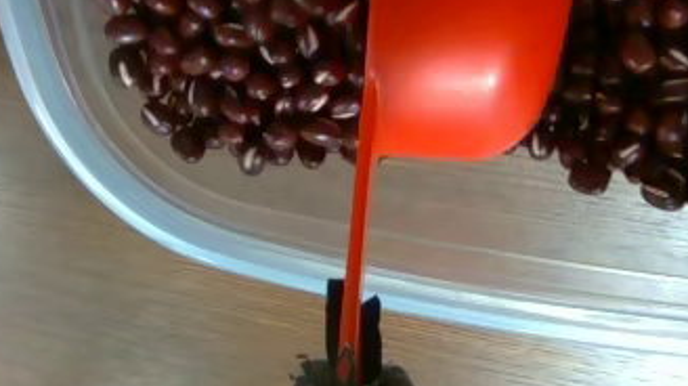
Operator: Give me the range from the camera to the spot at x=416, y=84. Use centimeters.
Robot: About 9.2 cm
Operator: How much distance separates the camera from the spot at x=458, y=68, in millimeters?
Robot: About 90 mm
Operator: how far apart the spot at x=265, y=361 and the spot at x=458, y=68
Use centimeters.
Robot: About 19.8 cm
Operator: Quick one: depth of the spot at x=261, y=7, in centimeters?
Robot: About 11.5 cm
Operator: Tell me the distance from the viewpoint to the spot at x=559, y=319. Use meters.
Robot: About 0.214 m
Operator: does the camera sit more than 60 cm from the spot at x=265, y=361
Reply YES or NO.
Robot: NO
